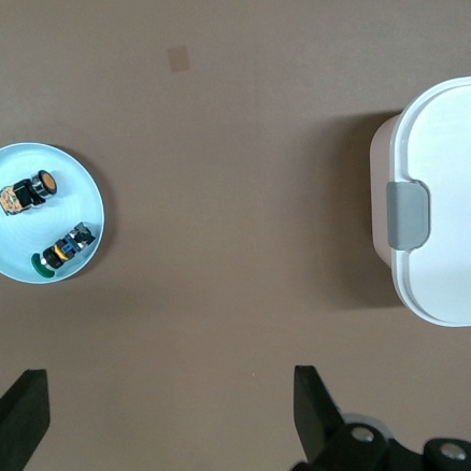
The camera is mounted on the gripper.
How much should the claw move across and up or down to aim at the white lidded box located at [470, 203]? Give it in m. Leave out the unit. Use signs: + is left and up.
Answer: (-0.259, +0.056)
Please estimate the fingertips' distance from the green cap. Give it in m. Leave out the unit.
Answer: 0.394
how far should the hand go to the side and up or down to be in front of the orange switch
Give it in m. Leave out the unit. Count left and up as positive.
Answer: (+0.202, +0.063)
